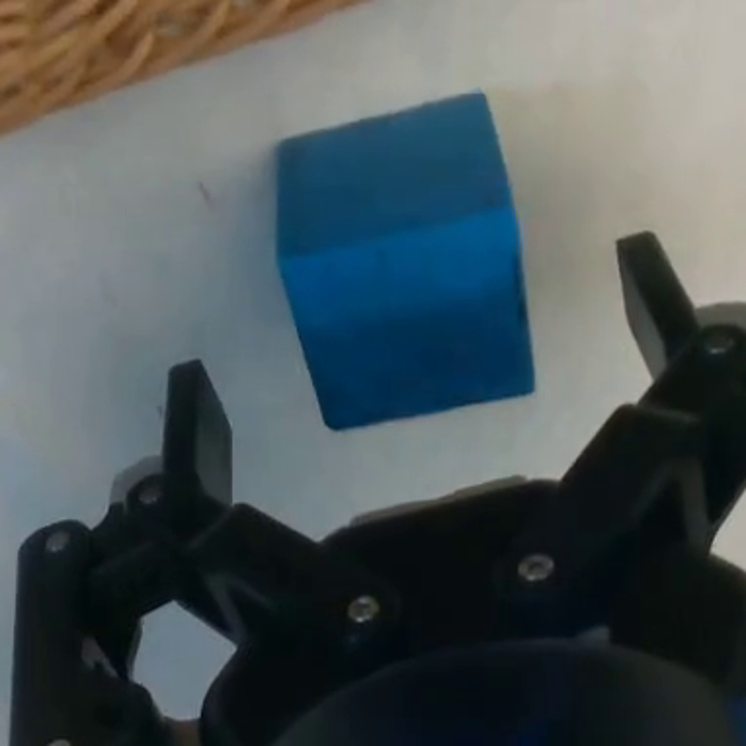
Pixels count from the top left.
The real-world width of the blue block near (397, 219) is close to 0.047 m.
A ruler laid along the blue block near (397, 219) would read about 0.067 m.
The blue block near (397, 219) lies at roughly 0.239 m from the camera.
